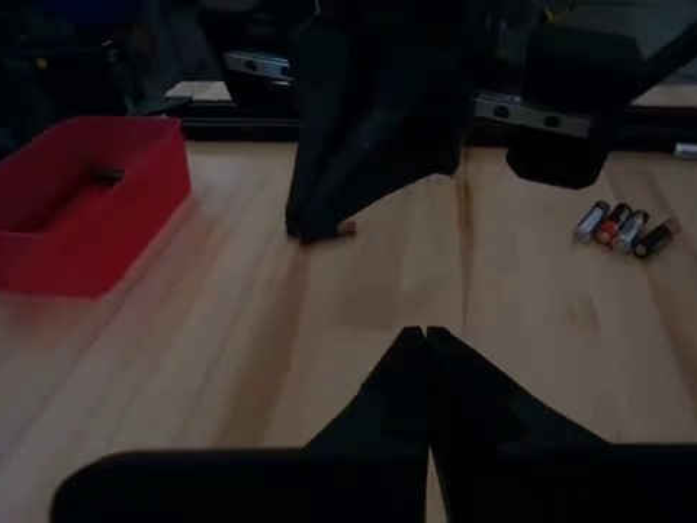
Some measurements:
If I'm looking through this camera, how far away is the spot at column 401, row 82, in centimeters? I'd say 17.3 cm.
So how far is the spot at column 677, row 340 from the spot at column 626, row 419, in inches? ~3.1 in
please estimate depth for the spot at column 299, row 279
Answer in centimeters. Close to 37.1 cm.
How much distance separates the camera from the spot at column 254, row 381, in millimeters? Roughly 304 mm.
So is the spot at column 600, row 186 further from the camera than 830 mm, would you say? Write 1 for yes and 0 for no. 0
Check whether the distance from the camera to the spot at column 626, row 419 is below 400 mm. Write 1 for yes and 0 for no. 1
